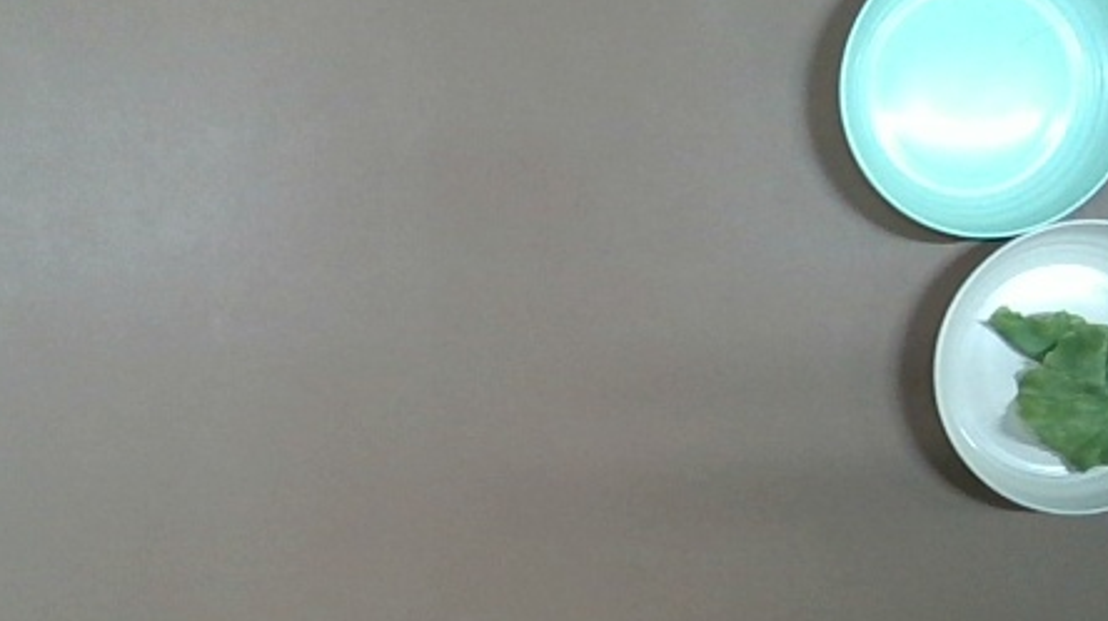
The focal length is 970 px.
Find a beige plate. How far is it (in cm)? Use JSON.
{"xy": [989, 402], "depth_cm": 66.0}
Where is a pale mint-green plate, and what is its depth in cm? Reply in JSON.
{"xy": [994, 81], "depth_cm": 64.4}
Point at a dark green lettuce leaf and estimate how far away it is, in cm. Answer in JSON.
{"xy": [1094, 392], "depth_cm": 63.9}
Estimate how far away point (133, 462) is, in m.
0.68
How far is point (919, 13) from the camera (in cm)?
63.9
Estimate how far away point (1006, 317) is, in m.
0.65
